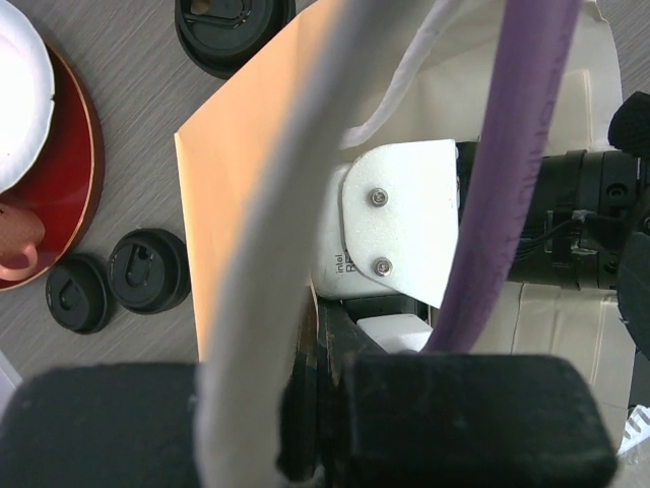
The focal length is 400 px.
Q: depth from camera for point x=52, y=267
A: Estimated at 42.7 centimetres.
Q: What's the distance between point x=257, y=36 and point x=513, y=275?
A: Straight line: 21.9 centimetres.
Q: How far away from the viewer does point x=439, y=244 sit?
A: 11.3 centimetres or so.
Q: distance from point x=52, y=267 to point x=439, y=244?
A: Straight line: 45.5 centimetres.
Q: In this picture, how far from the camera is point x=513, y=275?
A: Depth: 17.4 centimetres.
